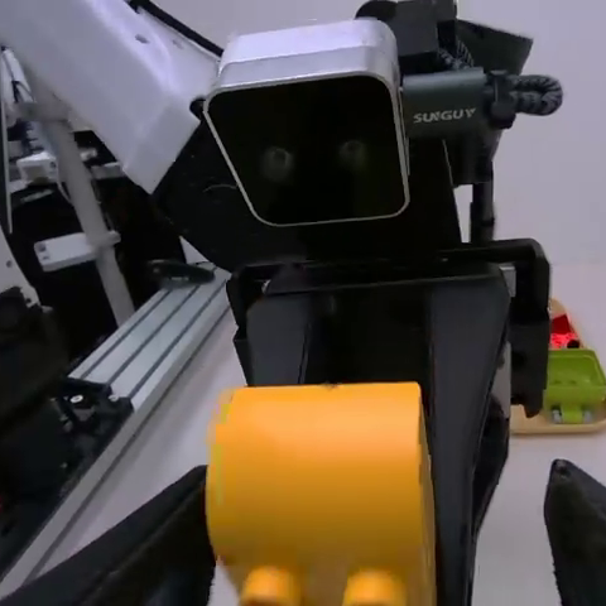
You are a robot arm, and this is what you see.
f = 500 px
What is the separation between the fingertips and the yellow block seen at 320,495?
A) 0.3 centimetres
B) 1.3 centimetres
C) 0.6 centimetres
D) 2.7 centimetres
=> D) 2.7 centimetres
